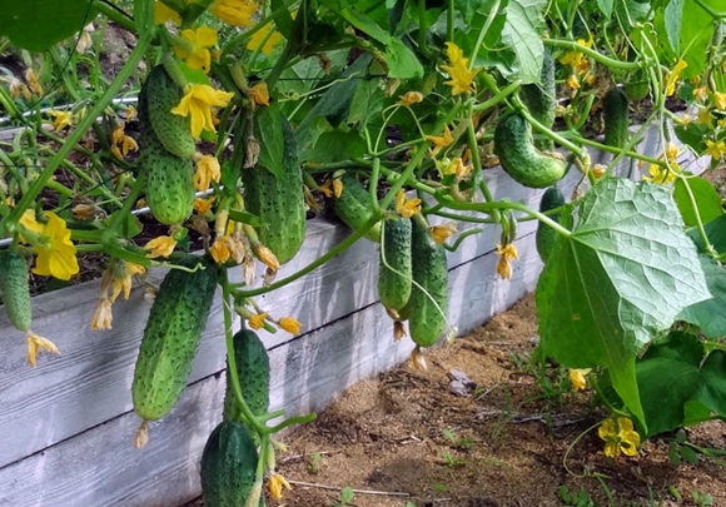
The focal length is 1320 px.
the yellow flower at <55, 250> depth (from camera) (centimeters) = 78.5
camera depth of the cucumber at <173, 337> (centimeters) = 93.1
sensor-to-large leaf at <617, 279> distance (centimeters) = 90.9
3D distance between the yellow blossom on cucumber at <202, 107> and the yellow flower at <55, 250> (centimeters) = 12.5
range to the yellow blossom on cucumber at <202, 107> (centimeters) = 76.1
